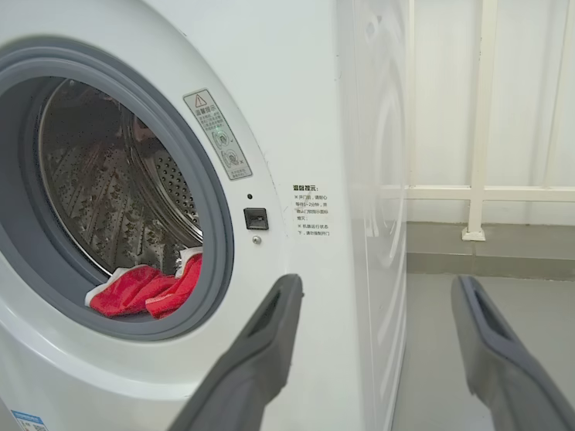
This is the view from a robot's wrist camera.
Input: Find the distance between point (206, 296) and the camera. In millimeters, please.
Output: It's 425 millimeters away.
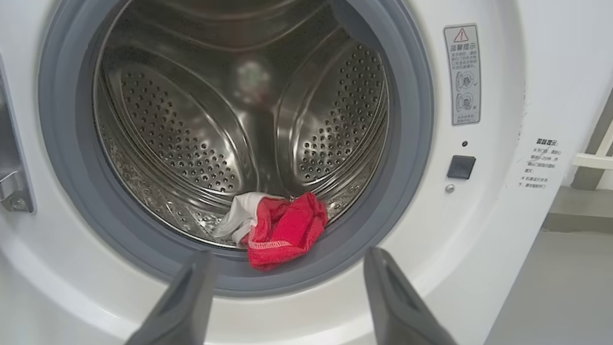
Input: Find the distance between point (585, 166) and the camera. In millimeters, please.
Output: It's 1363 millimeters away.
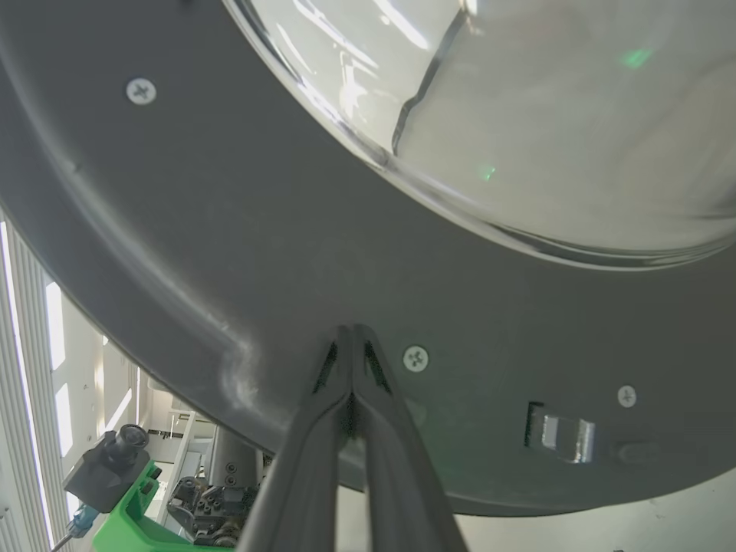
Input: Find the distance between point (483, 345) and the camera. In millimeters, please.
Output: It's 114 millimeters away.
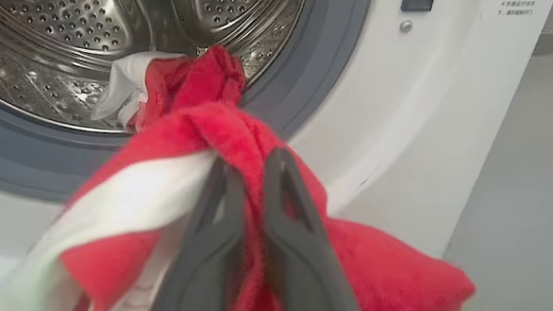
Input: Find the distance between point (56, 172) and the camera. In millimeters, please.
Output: It's 322 millimeters away.
